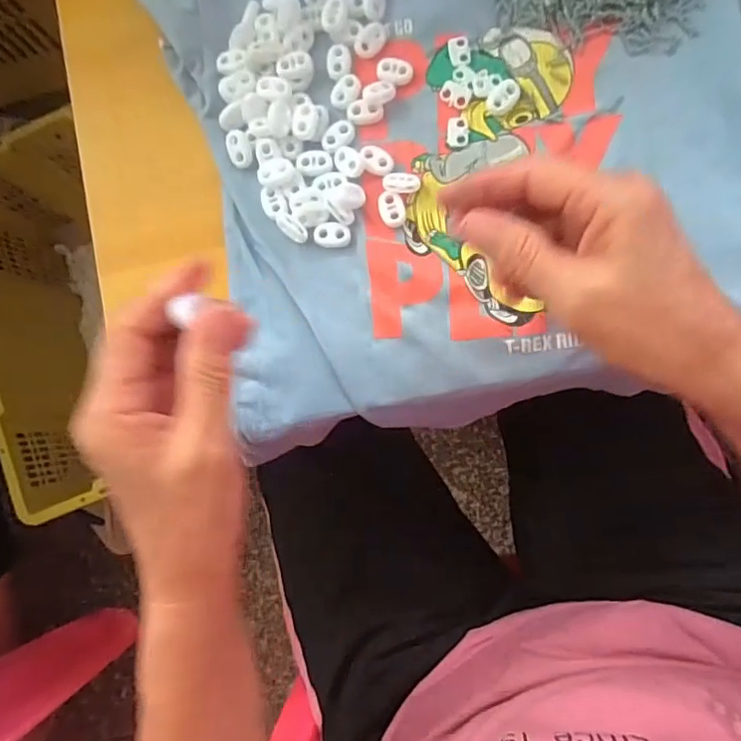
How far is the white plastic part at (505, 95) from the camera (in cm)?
33.7
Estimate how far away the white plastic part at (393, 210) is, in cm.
33.8
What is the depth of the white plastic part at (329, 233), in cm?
33.9
